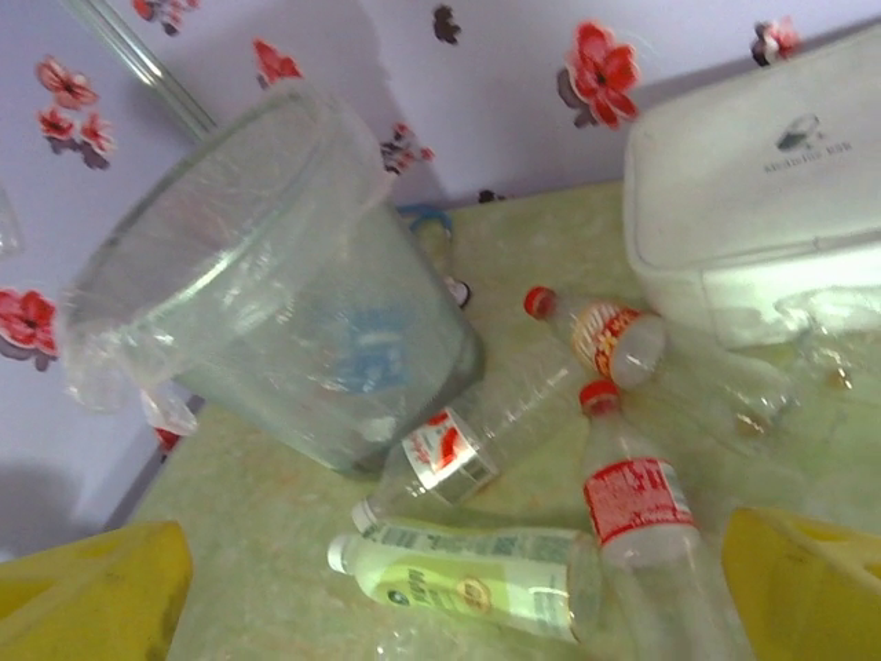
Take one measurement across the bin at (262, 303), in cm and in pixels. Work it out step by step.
Real span ≈ 32.9 cm
Edge pixels: (155, 187), (389, 453)
Apparent span = sqrt((389 - 155)^2 + (453 - 187)^2) = 354 px
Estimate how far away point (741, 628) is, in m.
0.31
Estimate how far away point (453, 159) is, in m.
0.73
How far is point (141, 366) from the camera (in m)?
0.34
